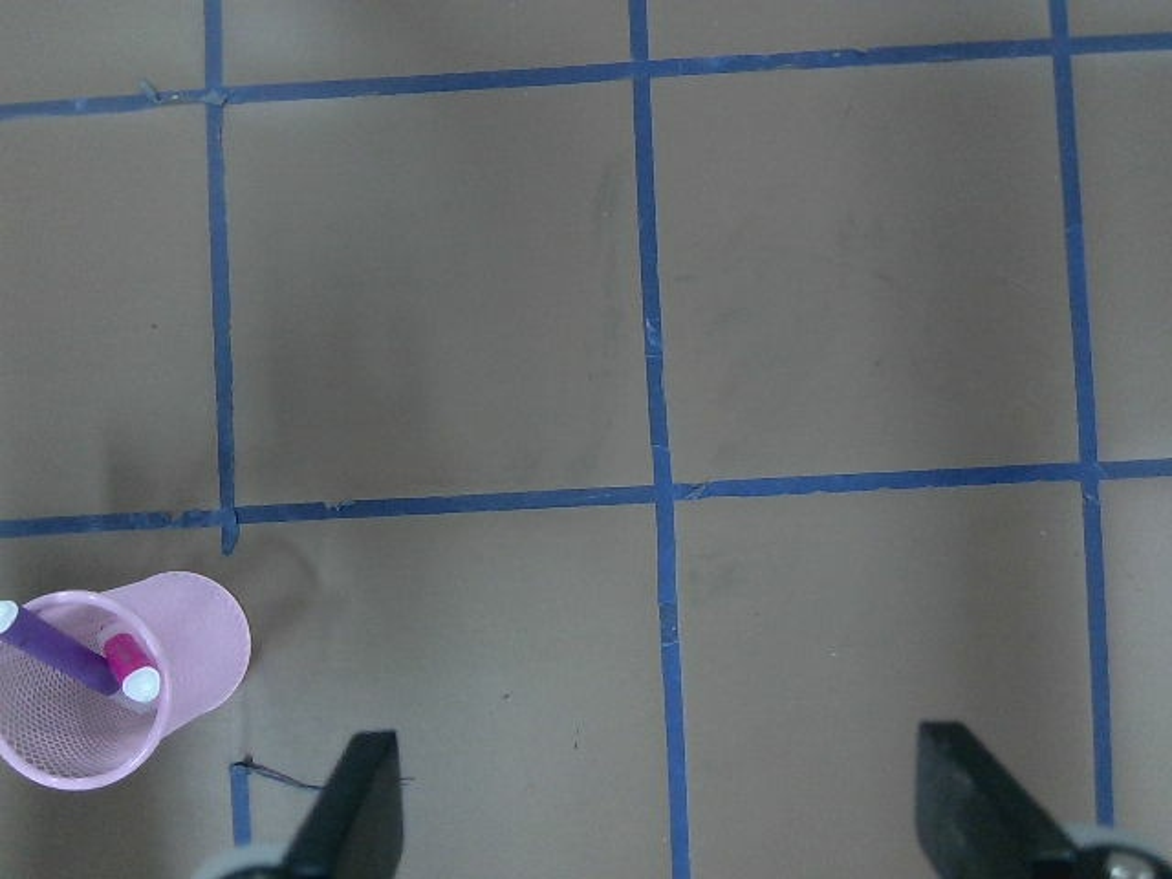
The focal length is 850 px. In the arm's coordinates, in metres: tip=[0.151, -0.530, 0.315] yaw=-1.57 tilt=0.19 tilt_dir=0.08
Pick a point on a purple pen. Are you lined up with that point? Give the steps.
Purple pen: pixel (22, 630)
Where the gripper would land: (623, 584)
Error right in the image ≈ -0.252 m
Error up in the image ≈ -0.002 m
Image right, in the arm's axes = (cos(yaw), sin(yaw)) = (cos(-1.57), sin(-1.57)) = (0.001, -1.000)
Image up, in the arm's axes = (-sin(yaw), cos(yaw)) = (1.000, 0.001)
Move = error right * image right + error up * image up = -0.252 * (0.001, -1.000) + (-0.002) * (1.000, 0.001) = (-0.002, 0.252) m
Target = tip + move = (0.151, -0.530) + (-0.002, 0.252) = (0.149, -0.278) m
Distance to move = sqrt((-0.002)^2 + 0.252^2) = 0.252 m
Lined up (within 0.02 m)? 0.252 >= 0.02, so no
